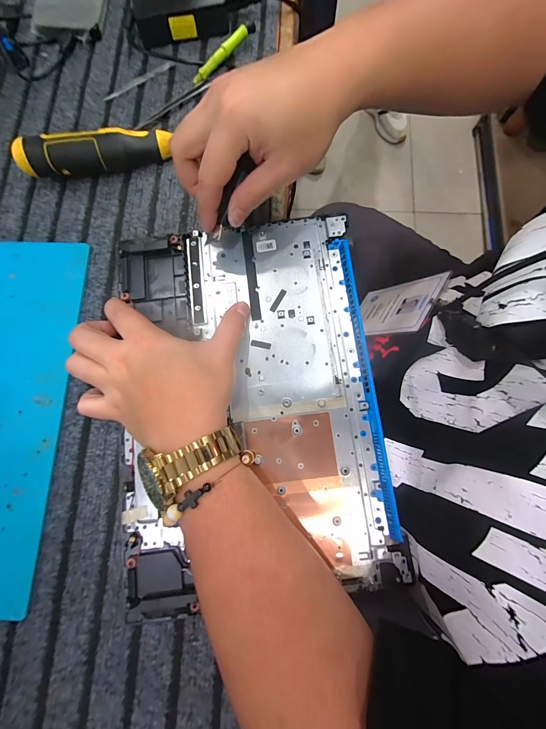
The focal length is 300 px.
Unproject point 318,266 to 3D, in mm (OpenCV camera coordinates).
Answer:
(47, -100, 311)

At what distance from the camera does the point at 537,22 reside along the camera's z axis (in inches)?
8.88

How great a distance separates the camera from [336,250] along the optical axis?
0.31 meters

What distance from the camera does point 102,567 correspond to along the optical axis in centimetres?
26.8

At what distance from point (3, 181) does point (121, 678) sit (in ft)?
1.69

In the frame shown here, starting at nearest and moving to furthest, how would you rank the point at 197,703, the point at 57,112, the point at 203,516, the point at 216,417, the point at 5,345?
1. the point at 203,516
2. the point at 216,417
3. the point at 197,703
4. the point at 5,345
5. the point at 57,112

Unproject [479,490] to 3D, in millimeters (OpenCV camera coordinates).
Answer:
(141, 86, 208)

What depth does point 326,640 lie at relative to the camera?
7.32 inches

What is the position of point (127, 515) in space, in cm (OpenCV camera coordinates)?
(-12.9, 13.3, 26.9)

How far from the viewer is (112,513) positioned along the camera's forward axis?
0.28 metres

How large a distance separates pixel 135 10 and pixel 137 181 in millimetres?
210

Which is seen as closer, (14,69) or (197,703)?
(197,703)

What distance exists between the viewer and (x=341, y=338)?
0.974 ft

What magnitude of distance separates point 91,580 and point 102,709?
0.321 ft

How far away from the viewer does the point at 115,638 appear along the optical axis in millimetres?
257

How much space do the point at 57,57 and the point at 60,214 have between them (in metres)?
0.22

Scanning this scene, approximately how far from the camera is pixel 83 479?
282 millimetres

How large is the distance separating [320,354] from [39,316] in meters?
0.29

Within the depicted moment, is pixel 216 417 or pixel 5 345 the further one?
pixel 5 345

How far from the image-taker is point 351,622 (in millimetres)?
204

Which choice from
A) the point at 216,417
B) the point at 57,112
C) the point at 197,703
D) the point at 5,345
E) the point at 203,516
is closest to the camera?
the point at 203,516

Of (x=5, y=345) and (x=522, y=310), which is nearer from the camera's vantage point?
(x=522, y=310)

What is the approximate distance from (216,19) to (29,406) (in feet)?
1.64
